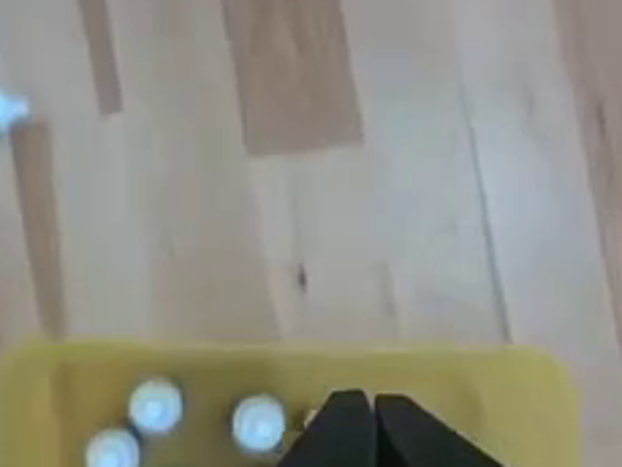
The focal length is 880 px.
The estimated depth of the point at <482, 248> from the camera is 13.8 inches.
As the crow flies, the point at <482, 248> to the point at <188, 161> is 4.7 inches.
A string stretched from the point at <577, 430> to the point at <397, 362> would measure 3.0 inches.
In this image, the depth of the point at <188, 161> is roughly 13.4 inches.
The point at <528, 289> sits 13.8 inches from the camera.
